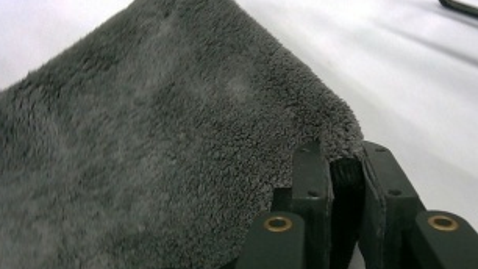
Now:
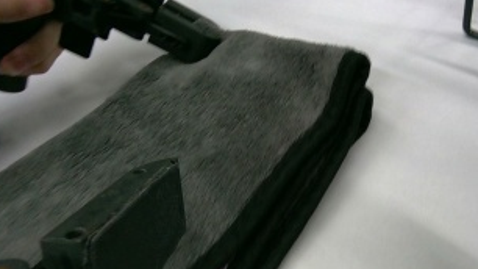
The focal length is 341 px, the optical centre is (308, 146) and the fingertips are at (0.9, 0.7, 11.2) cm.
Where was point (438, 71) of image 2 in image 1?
[408, 49]
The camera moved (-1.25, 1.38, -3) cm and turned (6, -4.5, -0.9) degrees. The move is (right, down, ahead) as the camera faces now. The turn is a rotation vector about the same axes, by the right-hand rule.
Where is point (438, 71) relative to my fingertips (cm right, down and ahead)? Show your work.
Same point in image 1: (408, 49)
Lens distortion: small
Without the rotation = (408, 49) rotated by (-6, 4.5, 0.9) degrees = (436, 86)
Disparity in y = 86 - 71 = 15 px
Pixels from centre = 86 - 146 = -60 px
Depth = (focal length * move down - pixels from centre * move ahead) / disparity = (341 * 1.38 - (-60) * (-3)) / 15 = (470.58 - 180) / 15 = 290.58 / 15 = 19.4 cm
Right of the camera = (x - centre x) * depth / focal length = (438 - 308) * 19.4 / 341 = 7.4 cm
Down from the camera = (y - centre y) * depth / focal length = (71 - 146) * 19.4 / 341 = -4.3 cm
Offset = (right, down, depth) - fingertips = (7.4, -4.3, 19.4) - (0.9, 0.7, 11.2) = (6.5, -5.0, 8.2) cm
Would the fingertips close on that exact spot? no
